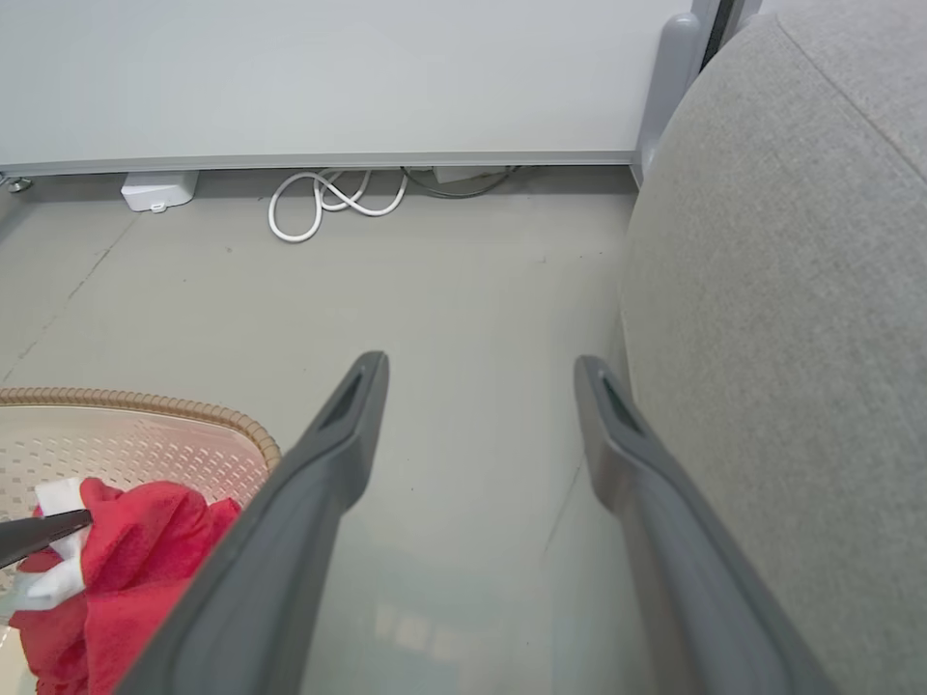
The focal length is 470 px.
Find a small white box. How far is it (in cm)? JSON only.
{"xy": [159, 190], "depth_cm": 68.5}
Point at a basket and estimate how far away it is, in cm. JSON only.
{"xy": [83, 400], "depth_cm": 31.3}
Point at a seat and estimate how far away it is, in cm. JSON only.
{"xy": [837, 291], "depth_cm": 15.3}
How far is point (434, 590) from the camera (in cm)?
37.7
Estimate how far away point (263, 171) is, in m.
0.754
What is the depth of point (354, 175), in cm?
72.8
